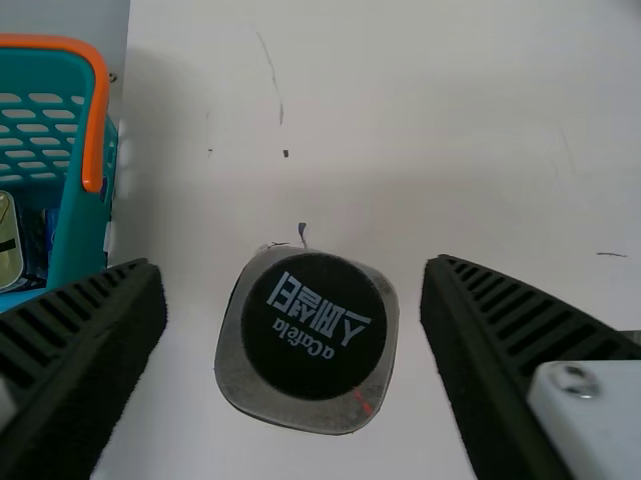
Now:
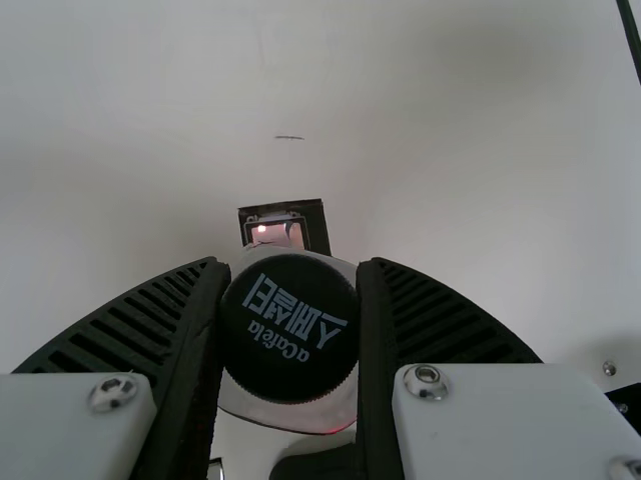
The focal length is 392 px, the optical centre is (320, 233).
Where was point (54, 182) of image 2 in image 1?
hidden
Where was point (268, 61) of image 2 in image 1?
[576, 167]
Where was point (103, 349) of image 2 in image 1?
on the gripper
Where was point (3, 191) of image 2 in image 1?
hidden
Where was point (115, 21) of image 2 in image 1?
[423, 126]
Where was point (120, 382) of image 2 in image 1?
on the gripper
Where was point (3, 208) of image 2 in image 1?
hidden
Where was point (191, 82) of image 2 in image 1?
[501, 188]
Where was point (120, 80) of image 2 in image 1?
[432, 185]
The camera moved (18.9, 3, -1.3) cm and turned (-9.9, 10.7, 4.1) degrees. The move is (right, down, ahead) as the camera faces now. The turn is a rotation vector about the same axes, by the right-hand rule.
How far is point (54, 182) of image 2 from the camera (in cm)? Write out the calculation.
Match in image 1: hidden, so can't triangulate
Estimated depth ~ 29.5 cm
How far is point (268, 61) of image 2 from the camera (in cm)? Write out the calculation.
Match in image 1: (576, 167)
Lens distortion: small
With the camera's turn undone = (576, 167) rotated by (9.9, -10.7, -4.1) degrees = (484, 89)
Parallax in x = 484 - 268 = 216 px
Pixels from centre = 484 - 320 = 164 px
Depth = (focal length * move right - pixels from centre * move ahead) / parallax = (392 * 18.9 - 164 * (-1.3)) / 216 = (7408.8 - (-213.2)) / 216 = 7622 / 216 = 35.3 cm
